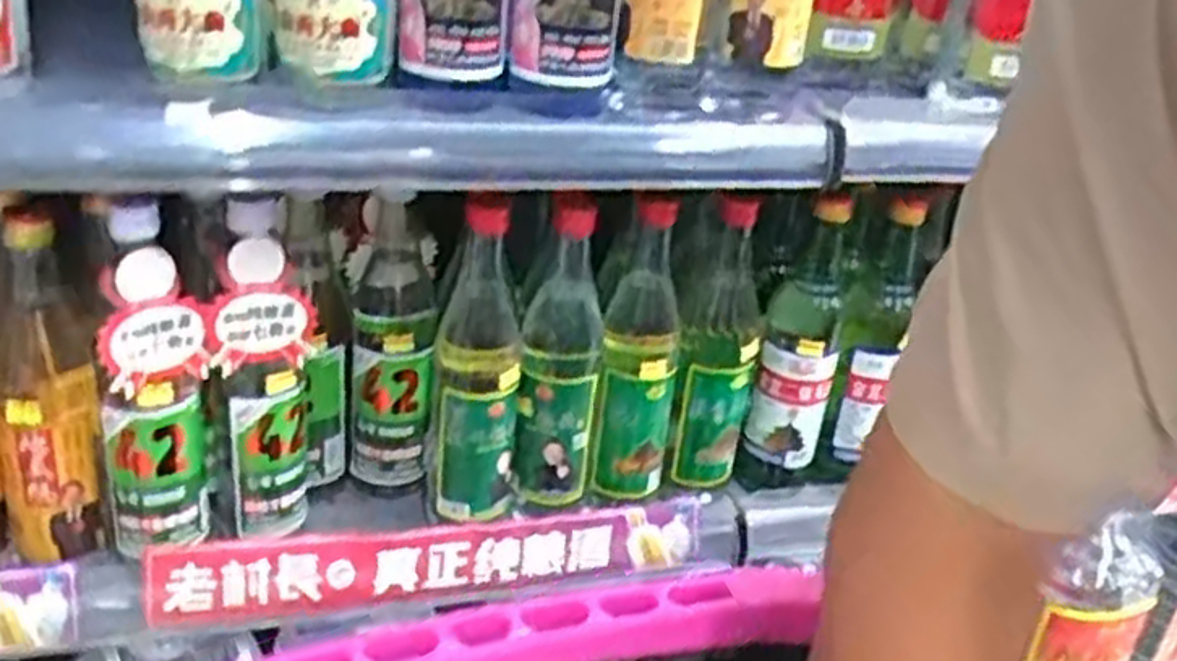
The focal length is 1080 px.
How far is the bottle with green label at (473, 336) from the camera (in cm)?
78.0
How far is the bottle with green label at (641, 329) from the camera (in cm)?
80.8
